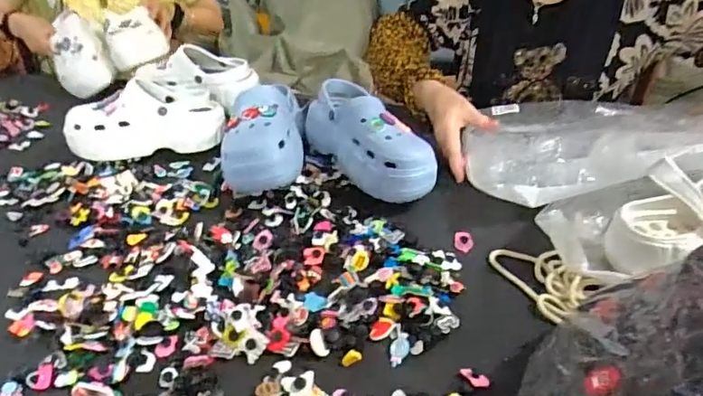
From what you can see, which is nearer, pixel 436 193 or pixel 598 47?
pixel 436 193

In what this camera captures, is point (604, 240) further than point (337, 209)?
No

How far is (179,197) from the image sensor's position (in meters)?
0.770

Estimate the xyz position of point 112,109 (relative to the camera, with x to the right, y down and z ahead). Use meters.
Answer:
(-0.382, -0.141, 0.837)

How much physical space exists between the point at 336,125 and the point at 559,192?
31.9 cm

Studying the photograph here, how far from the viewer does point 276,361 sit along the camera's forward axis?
52.8cm

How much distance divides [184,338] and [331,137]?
365 millimetres

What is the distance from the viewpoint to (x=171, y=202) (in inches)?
29.95

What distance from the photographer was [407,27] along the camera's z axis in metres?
0.952

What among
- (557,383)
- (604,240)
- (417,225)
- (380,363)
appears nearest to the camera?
(557,383)

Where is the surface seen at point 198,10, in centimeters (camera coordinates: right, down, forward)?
(-39.1, -47.9, 133.7)

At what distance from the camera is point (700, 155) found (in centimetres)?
61.0

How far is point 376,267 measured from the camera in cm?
63.6

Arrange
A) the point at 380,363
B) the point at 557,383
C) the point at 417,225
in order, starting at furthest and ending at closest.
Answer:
the point at 417,225, the point at 380,363, the point at 557,383

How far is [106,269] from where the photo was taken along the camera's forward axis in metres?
0.652

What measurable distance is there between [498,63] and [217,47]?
1661 millimetres

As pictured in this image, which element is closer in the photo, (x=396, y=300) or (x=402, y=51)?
(x=396, y=300)

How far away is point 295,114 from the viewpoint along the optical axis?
83.9cm

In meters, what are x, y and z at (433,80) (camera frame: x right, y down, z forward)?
(0.126, -0.182, 0.805)

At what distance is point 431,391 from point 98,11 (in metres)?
1.264

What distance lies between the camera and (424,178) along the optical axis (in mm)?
698

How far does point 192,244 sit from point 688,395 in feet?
1.771

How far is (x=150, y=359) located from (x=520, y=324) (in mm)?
384
